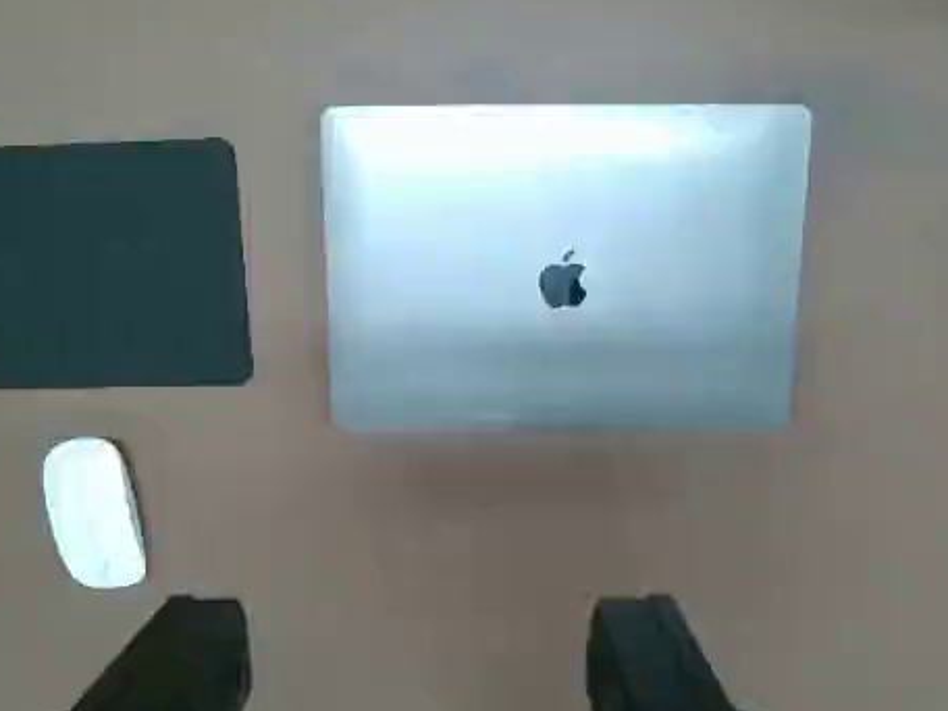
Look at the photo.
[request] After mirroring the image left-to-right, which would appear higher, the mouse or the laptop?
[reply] The laptop.
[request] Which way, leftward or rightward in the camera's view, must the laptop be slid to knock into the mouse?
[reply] Leftward.
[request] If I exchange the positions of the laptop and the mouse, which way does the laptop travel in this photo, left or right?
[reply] Left.
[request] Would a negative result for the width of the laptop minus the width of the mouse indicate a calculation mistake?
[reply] Yes.
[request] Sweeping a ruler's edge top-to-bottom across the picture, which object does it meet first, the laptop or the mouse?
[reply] The laptop.
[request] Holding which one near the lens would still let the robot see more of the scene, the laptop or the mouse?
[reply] The mouse.
